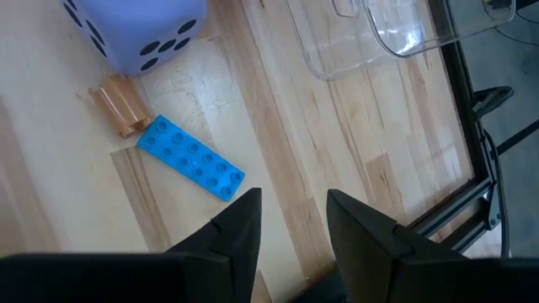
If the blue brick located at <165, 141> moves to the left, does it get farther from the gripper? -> Yes
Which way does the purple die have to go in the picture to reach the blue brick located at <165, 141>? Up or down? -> down
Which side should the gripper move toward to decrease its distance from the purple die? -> left
